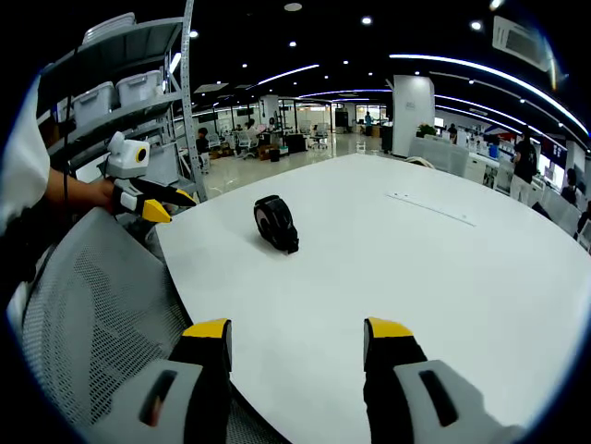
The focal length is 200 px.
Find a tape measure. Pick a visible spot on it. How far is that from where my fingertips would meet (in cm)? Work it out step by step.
Where the fingertips would meet: at (304, 318), depth: about 12.5 cm
Tape measure: at (273, 219), depth: about 32.7 cm
Ahead = object depth - fingertip depth = 32.7 - 12.5 = 20.2 cm
Right of the fingertips: about -4.5 cm
Down from the fingertips: about -7.8 cm
Distance = sqrt(ahead^2 + right^2 + down^2) = sqrt(20.2^2 + (-4.5)^2 + (-7.8)^2) = 22.1 cm
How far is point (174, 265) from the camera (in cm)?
33.1
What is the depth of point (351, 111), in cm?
504.0
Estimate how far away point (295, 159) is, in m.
4.12
